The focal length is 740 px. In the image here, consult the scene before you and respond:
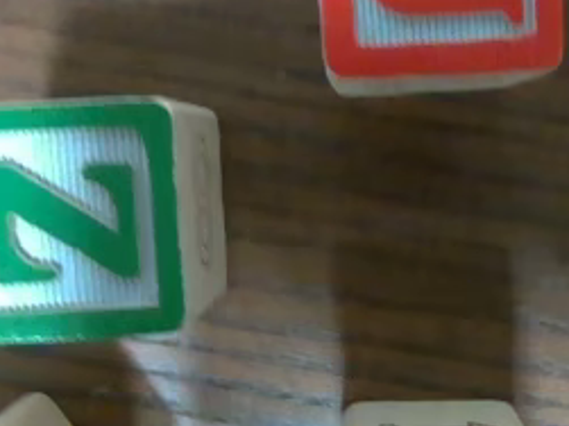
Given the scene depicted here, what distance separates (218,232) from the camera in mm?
119

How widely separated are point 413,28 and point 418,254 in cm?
4.5

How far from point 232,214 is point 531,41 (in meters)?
0.06

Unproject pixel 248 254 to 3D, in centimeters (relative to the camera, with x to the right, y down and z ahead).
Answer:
(-0.6, 0.7, 12.5)

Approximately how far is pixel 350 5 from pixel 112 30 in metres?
0.05

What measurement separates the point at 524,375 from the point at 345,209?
1.66 inches

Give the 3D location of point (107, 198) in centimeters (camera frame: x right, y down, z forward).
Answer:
(-2.1, -0.2, 9.5)

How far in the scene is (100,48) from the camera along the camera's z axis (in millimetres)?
124

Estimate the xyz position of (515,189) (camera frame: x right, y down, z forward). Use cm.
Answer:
(3.9, -0.4, 12.0)

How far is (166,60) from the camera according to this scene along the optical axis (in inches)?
4.86

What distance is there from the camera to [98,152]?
0.10 meters

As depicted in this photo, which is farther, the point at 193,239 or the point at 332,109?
the point at 332,109

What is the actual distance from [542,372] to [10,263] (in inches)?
3.32

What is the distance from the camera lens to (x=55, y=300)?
9.7cm

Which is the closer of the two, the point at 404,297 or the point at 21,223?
the point at 21,223

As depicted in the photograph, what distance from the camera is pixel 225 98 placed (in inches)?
4.84

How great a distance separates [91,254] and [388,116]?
0.05m

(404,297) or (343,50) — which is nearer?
(343,50)

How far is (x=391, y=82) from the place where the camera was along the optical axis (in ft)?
0.31

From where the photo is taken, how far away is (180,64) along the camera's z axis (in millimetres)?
123

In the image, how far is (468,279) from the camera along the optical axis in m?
0.12
